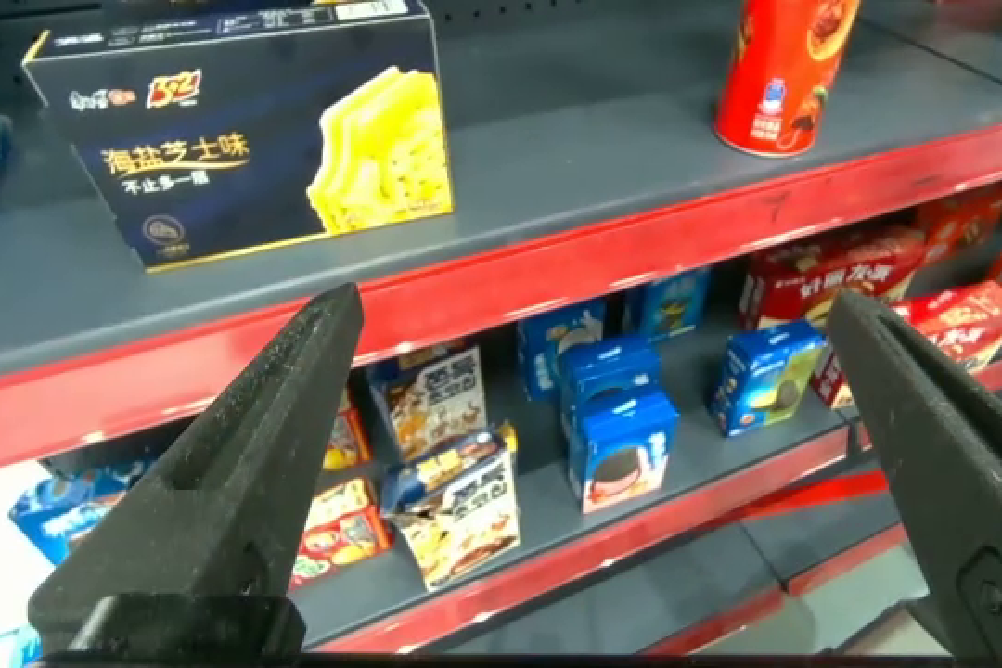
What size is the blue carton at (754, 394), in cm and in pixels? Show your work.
Actual size ≈ 14.3 cm
Edges: (738, 434), (785, 323)
Size in the image = √((785 - 738)² + (434 - 323)²) = 121 px
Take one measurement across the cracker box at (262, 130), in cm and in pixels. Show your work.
Actual size ≈ 15.4 cm
Edges: (78, 152), (441, 109)
Size in the image = √((441 - 78)² + (152 - 109)²) = 366 px
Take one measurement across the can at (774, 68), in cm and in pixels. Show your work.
Actual size ≈ 5.8 cm
Edges: (733, 58), (830, 83)
Size in the image = √((830 - 733)² + (83 - 58)²) = 100 px
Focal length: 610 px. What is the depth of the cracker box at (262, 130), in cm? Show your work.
Distance = focal length · actual size / size in the image = 610 · 15.4 / 366 = 25.7 cm
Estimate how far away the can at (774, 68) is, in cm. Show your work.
Distance = focal length · actual size / size in the image = 610 · 5.8 / 100 = 35.4 cm
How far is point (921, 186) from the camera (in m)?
0.417
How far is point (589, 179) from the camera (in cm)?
35.5
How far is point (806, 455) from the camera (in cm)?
73.9
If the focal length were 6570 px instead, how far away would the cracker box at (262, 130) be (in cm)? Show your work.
Distance = focal length · actual size / size in the image = 6570 · 15.4 / 366 = 276.4 cm
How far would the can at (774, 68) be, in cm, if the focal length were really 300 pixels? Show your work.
Distance = focal length · actual size / size in the image = 300 · 5.8 / 100 = 17.4 cm
